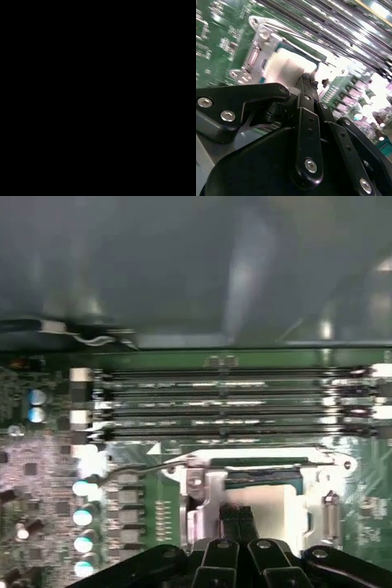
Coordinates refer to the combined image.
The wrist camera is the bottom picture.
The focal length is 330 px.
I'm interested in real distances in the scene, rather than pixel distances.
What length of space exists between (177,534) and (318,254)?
153 millimetres

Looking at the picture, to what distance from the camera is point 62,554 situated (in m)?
0.17

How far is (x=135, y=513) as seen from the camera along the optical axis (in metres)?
0.17

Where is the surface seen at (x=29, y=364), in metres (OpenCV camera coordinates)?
(-0.088, -0.015, 0.177)

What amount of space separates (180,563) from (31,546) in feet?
0.37

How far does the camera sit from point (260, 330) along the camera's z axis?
137 mm

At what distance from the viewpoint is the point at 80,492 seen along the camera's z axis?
0.549ft

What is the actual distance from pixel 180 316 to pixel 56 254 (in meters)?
0.05

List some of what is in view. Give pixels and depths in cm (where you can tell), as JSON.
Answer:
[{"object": "cpu", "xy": [272, 500], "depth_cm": 16.4}, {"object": "thin wire lever", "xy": [157, 466]}, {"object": "cover", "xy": [203, 481], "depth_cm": 16.7}]

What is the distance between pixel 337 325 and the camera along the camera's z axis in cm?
12.9

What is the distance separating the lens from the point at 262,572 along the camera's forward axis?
0.298 feet

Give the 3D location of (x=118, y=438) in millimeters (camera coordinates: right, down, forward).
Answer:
(-41, 25, 173)

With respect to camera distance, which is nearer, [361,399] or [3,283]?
[3,283]

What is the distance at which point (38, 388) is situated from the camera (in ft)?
0.58

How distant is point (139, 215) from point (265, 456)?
0.14 m

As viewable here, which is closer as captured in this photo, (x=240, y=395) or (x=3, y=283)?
(x=3, y=283)

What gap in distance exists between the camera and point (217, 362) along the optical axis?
172mm

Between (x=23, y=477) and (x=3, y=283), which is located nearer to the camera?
(x=3, y=283)
